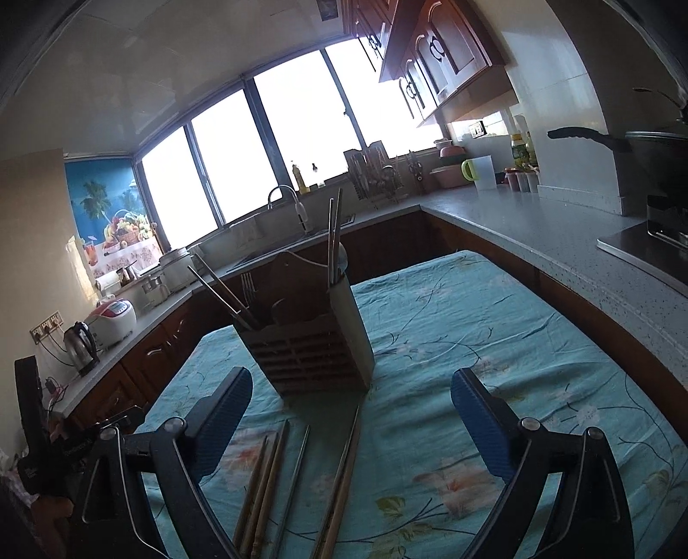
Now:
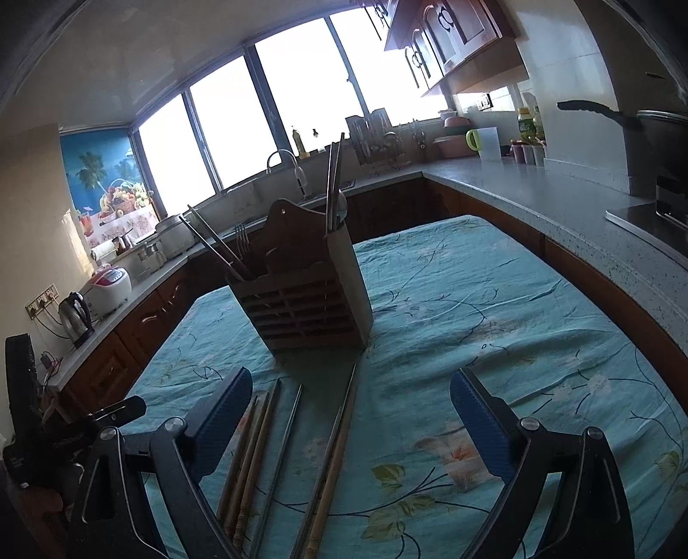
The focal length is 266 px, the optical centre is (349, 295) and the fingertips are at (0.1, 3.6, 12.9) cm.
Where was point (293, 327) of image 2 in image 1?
[299, 372]
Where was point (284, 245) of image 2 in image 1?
[289, 297]
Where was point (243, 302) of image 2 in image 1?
[251, 348]
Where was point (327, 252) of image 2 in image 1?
[330, 306]
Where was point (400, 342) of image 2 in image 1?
[400, 385]
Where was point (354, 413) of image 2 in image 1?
[358, 452]
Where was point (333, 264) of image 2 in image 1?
[335, 317]
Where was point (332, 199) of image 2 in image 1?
[332, 253]
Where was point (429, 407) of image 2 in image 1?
[426, 445]
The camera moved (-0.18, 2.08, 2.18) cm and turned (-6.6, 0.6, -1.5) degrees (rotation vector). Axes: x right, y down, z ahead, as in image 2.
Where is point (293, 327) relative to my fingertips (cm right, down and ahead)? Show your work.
In image 1: (299, 372)
Lens distortion: too large to triangulate
Depth ≈ 31.6 cm
Right of the camera ≈ -6.8 cm
Down from the camera ≈ 3.9 cm
Offset = (right, down, depth) - fingertips = (-6.8, 3.9, 31.6) - (0.1, 3.6, 12.9) = (-6.9, 0.3, 18.7) cm
Between the fingers? no
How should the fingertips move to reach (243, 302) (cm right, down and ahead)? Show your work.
In image 1: (251, 348)
Lens distortion: too large to triangulate
Depth ≈ 31.5 cm
Right of the camera ≈ -13.4 cm
Down from the camera ≈ 1.0 cm
Offset = (right, down, depth) - fingertips = (-13.4, 1.0, 31.5) - (0.1, 3.6, 12.9) = (-13.5, -2.6, 18.6) cm
Between the fingers? no
